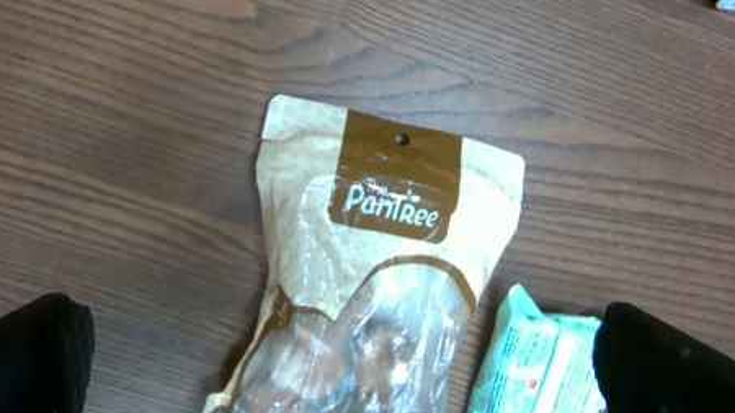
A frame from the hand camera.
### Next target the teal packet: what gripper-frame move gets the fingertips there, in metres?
right by 0.110 m, down by 0.182 m and forward by 0.127 m

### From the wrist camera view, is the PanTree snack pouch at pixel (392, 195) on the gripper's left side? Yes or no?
no

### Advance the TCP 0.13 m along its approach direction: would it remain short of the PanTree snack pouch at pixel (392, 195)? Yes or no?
yes

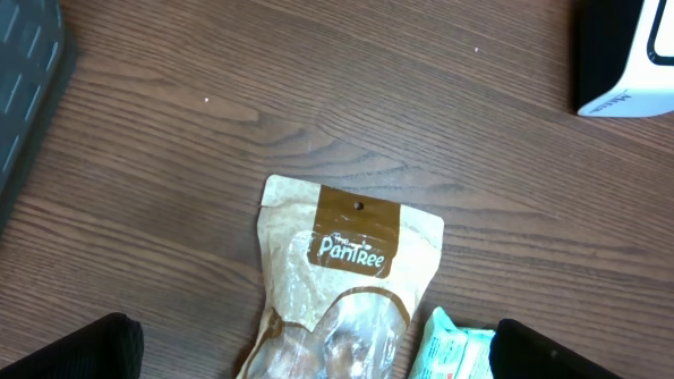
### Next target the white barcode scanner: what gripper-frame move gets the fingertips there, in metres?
right by 0.239 m, up by 0.072 m and forward by 0.240 m

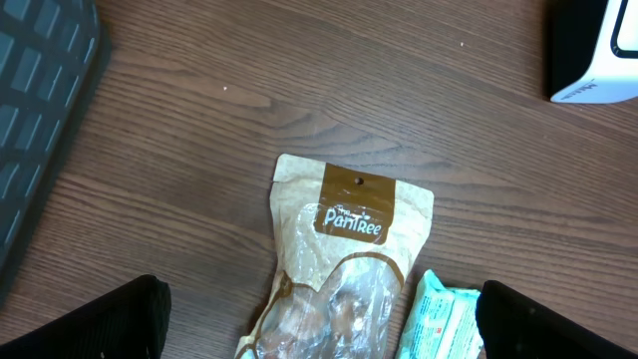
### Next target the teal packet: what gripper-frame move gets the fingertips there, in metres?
right by 0.110 m, down by 0.182 m and forward by 0.127 m

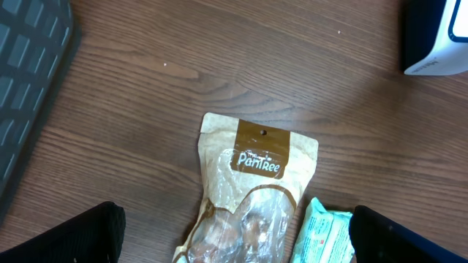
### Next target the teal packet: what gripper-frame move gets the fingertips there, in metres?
right by 0.110 m, down by 0.182 m and forward by 0.127 m

